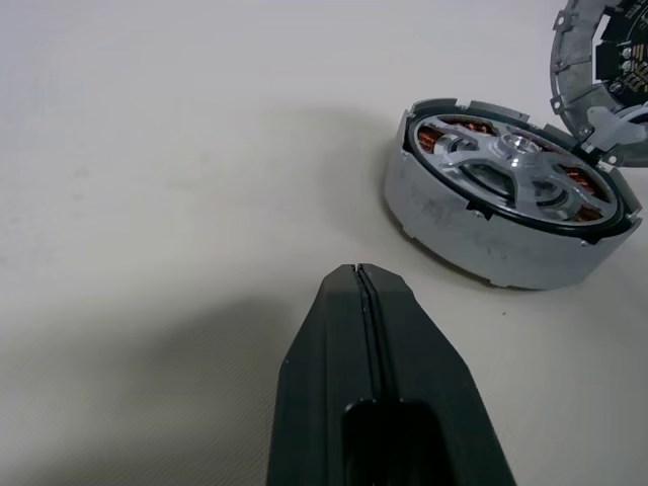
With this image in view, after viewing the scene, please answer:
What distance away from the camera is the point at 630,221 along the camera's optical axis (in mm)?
148

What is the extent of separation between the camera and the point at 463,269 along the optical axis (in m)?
0.148

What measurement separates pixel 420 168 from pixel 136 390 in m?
0.111

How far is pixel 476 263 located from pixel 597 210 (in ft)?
0.160

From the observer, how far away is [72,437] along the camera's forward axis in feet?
0.284

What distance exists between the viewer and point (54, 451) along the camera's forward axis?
0.084m

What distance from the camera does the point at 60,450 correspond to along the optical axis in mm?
85

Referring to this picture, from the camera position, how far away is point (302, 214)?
0.152m

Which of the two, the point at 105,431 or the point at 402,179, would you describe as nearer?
the point at 105,431

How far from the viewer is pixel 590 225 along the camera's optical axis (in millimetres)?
135

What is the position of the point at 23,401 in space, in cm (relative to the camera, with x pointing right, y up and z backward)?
(-6.8, -3.6, -9.0)

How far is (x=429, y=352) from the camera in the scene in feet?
0.209

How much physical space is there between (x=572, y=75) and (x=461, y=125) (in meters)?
0.044

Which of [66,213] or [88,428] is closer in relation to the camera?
[88,428]

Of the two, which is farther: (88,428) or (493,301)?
(493,301)

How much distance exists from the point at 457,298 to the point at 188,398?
0.090 m

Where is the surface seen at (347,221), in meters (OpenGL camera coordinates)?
(0.009, 0.009, -0.154)
